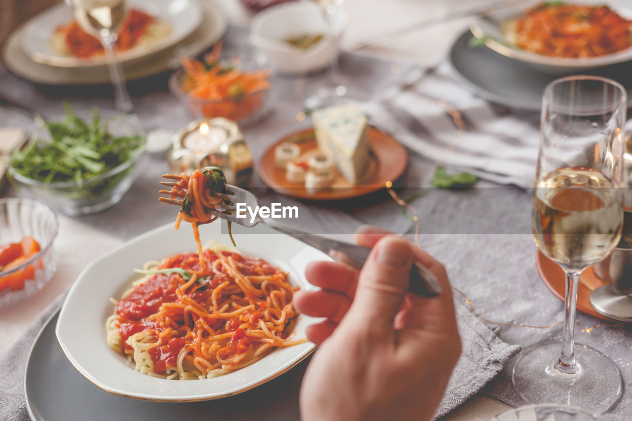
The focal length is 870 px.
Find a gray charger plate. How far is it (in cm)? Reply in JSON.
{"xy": [99, 405], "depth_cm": 61.3}
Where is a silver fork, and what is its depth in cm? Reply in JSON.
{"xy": [317, 241], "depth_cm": 53.2}
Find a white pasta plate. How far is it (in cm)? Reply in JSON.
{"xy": [120, 278], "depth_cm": 70.1}
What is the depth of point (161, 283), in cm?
68.8
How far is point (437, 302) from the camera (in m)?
0.509
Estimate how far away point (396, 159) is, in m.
0.860
